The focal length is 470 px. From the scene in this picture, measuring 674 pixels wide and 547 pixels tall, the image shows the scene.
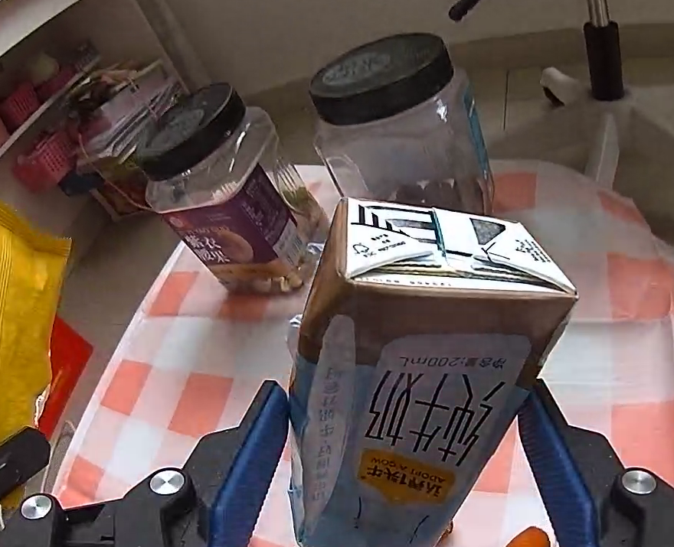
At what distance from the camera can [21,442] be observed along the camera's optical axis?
15.8 centimetres

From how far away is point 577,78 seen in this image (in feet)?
3.039

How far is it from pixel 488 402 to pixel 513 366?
0.011 metres

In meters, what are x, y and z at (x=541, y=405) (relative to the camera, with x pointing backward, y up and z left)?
(-0.095, -0.030, -0.045)

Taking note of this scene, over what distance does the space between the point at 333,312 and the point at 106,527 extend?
59 mm

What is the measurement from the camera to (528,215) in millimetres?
358

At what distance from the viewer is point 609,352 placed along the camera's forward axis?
253 mm

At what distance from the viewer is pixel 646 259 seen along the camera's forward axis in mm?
282

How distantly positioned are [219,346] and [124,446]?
133mm

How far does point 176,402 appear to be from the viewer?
0.386 metres

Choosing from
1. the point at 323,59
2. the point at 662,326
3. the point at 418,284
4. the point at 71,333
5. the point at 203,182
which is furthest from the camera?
the point at 323,59

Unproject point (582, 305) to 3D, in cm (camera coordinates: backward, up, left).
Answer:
(-28.2, -2.1, -16.1)

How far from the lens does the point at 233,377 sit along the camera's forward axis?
1.234 feet

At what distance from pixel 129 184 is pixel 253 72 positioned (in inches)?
18.81

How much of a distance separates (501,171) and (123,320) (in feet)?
3.021

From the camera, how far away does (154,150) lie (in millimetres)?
327

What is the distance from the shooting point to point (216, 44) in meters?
1.212

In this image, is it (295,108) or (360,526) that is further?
(295,108)

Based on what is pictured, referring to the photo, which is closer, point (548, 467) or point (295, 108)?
point (548, 467)

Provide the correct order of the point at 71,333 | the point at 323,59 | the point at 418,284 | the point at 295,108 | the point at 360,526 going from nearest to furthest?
the point at 418,284
the point at 360,526
the point at 71,333
the point at 323,59
the point at 295,108

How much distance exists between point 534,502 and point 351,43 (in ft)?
3.825

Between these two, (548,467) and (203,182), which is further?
(203,182)

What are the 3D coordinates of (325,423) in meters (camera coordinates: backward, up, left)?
(-0.101, -0.033, 0.003)
